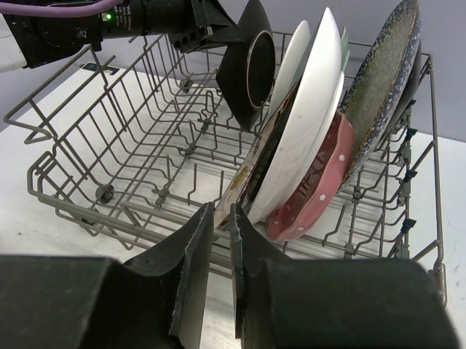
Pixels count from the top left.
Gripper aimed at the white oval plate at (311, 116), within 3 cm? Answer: no
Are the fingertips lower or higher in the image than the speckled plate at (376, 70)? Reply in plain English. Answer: The fingertips are lower in the image.
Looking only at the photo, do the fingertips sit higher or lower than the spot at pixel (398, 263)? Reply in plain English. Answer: In the photo, the fingertips appear higher than the spot at pixel (398, 263).
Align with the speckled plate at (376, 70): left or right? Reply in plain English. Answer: Compared with the jaws, the speckled plate at (376, 70) is off to the right.
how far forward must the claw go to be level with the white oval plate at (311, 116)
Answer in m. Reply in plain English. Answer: The along-axis distance from the fingertips to the white oval plate at (311, 116) works out to 0.09 m.
